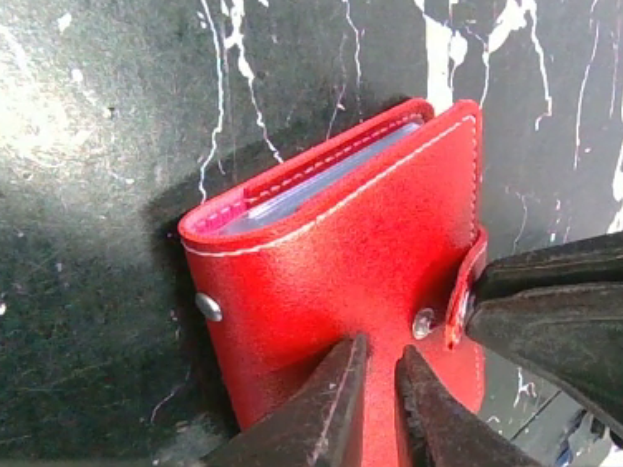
Input: What is the distance between the camera and the point at column 391, row 295?
1: 14.8 cm
2: 52.9 cm
3: 22.6 cm
4: 34.6 cm
Output: 1
Input: The point at column 237, row 284 and the point at column 90, row 22: distance?
1: 3.1 cm
2: 11.0 cm
3: 4.7 cm
4: 7.2 cm
Output: 3
Input: Range to the point at column 521, row 264?
1: 16.2 cm
2: 8.1 cm
3: 4.1 cm
4: 32.3 cm
Output: 1
Input: please estimate depth for the point at column 173, row 408
1: 6.6 cm
2: 28.4 cm
3: 13.7 cm
4: 58.9 cm
Output: 3
